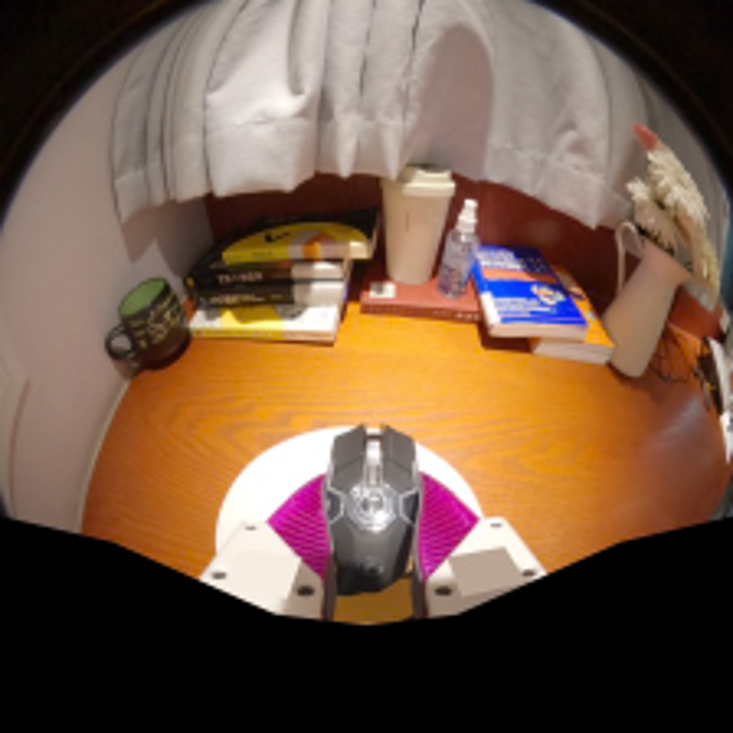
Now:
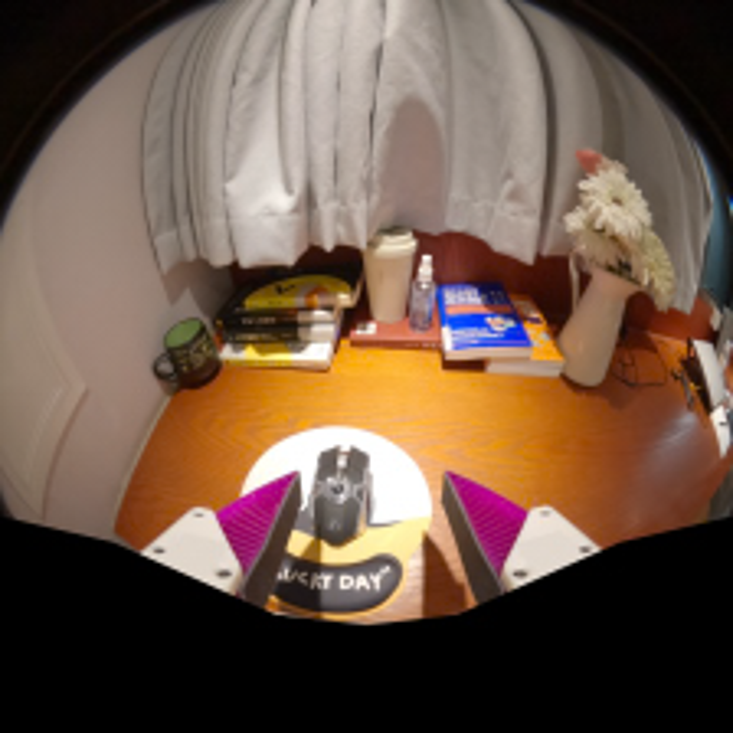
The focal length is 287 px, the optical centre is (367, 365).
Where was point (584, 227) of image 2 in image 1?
[649, 200]
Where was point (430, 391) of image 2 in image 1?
[471, 376]
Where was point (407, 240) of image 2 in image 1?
[445, 179]
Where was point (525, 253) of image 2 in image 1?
[588, 215]
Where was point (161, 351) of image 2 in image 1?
[116, 322]
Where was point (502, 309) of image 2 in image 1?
[546, 279]
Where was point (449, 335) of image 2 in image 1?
[493, 304]
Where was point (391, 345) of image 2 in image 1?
[415, 313]
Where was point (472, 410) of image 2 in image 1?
[525, 404]
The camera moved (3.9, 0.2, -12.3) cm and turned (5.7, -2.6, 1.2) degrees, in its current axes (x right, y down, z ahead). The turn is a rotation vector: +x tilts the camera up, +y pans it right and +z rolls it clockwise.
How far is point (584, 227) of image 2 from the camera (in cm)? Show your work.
Match in image 1: (649, 200)
Lens distortion: too large to triangulate
Estimated depth ≈ 26.6 cm
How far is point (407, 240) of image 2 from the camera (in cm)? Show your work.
Match in image 1: (445, 179)
Lens distortion: too large to triangulate
Estimated depth ≈ 41.4 cm
